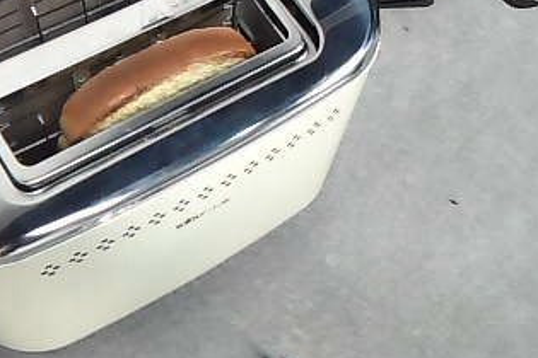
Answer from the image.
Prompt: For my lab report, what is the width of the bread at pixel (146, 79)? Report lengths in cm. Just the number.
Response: 2.2

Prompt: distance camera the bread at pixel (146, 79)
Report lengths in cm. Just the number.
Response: 33.8

